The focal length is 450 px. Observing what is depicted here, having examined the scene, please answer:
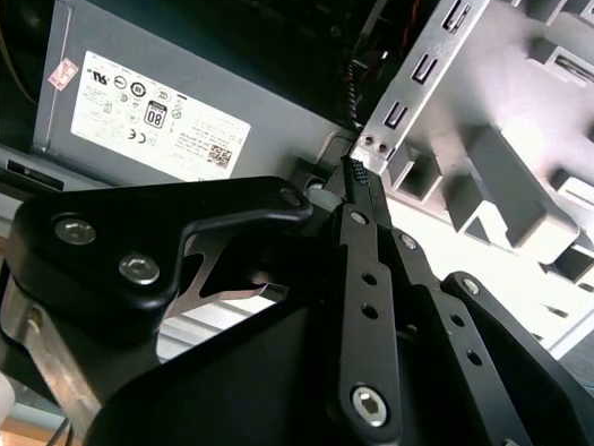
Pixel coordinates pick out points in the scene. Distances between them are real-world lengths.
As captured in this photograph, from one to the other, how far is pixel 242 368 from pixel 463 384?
0.124ft

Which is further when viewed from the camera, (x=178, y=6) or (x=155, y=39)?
(x=178, y=6)

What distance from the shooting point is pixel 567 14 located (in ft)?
0.988

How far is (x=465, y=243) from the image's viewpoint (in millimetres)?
422

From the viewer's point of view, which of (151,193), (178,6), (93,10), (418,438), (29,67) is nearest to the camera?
(418,438)

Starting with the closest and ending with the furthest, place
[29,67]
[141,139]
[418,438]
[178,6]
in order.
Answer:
[418,438]
[141,139]
[178,6]
[29,67]

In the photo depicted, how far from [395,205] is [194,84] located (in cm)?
25.0

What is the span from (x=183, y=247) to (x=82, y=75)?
0.506 feet

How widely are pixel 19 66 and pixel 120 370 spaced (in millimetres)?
289

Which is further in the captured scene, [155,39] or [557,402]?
[155,39]

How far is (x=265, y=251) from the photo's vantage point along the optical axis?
11.4cm

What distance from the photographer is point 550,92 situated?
33.2 centimetres

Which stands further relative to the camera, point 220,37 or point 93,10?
point 220,37

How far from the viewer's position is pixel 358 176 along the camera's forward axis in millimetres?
154

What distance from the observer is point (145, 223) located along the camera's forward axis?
88mm

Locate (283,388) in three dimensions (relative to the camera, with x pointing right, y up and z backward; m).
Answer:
(-0.002, -0.026, -0.072)

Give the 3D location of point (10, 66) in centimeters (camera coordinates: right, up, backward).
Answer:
(-17.5, 9.6, -28.0)

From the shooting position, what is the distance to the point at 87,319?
0.075 m

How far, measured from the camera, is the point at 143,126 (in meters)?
0.214

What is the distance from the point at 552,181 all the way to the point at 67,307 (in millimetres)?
394

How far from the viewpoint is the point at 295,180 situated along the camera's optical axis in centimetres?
21.5

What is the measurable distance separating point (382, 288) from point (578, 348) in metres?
1.866

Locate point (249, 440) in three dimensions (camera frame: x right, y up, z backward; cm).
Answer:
(-0.6, -3.0, -6.2)
